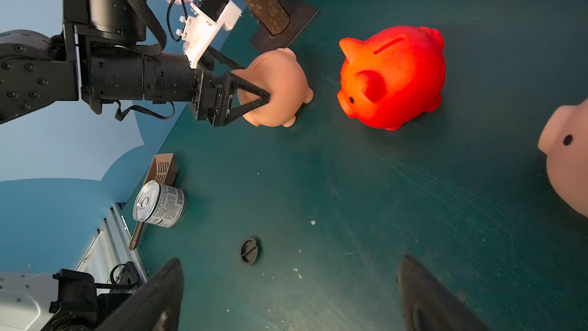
[request] Sideways move to line up with the red piggy bank at (392,72), please. (in cm)
[reply] 11.3 to the right
[request] To point the jaws dead-on at the pale pink piggy bank at (275,72), how much should they move horizontally and vertically in the tool frame (cm)?
[reply] 1.4 to the left / 0.2 up
[request] The pale pink piggy bank at (275,72): how far in front of the fingers, along the direction the hand points (cm)?
[reply] 32.2
